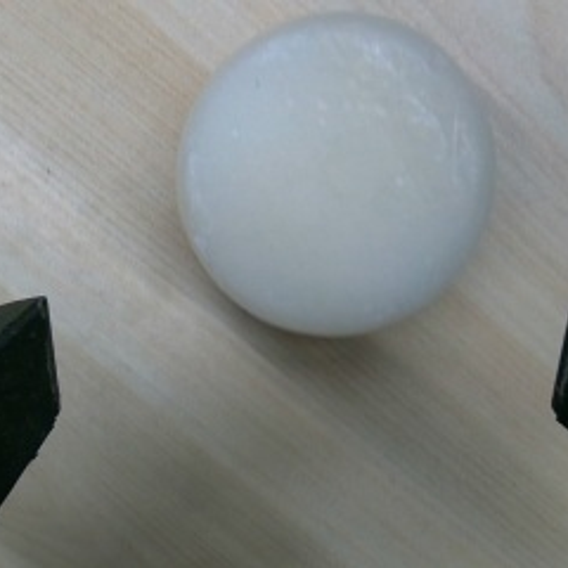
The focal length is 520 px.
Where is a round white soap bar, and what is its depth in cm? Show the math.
Pixel: (339, 157)
Opposite edges: (181, 175), (491, 175)
Size in pixels = 491 - 181 = 310 px
Actual size ≈ 6.3 cm
Distance = focal length * actual size / size in pixels = 520 * 6.3 / 310 = 10.6 cm
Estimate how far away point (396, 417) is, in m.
0.147
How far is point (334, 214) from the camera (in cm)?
10.2
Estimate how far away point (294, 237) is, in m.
0.103
